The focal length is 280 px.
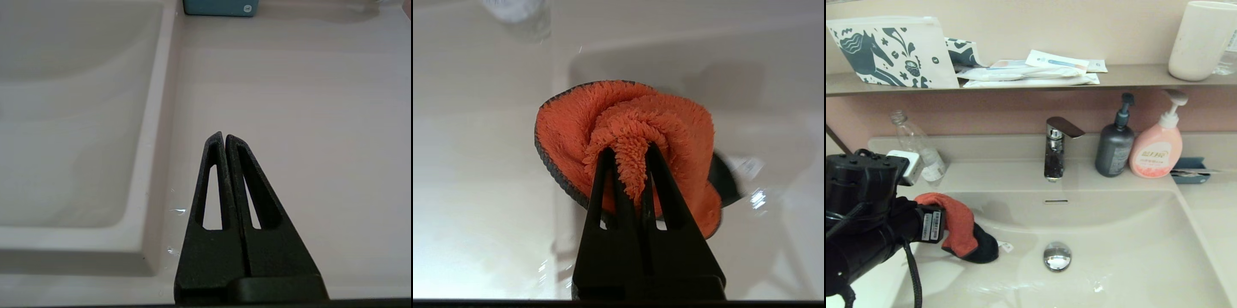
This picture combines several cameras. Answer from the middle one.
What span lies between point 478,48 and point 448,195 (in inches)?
7.02

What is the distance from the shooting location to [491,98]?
0.314 meters

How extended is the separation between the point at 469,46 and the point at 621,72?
0.196 m

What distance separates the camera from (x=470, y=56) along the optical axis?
12.97 inches

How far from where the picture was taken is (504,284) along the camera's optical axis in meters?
0.270

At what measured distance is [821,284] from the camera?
0.929ft

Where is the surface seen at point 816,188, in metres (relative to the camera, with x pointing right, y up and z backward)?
(0.205, -0.036, -0.299)

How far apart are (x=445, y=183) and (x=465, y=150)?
4.2cm

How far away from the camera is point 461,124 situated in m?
0.313

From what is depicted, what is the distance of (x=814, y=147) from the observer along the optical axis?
30.3 cm

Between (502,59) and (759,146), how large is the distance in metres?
0.312

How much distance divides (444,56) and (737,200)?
38.6cm

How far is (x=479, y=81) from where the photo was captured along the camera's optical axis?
0.321 m

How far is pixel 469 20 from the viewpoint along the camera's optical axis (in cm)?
34.0

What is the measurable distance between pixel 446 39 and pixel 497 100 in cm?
11.6

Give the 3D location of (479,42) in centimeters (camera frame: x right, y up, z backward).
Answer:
(-17.2, 13.6, -33.2)

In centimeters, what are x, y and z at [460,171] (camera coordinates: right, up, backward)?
(-17.7, -1.9, -30.0)

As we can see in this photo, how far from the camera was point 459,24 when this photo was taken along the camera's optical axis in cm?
34.0
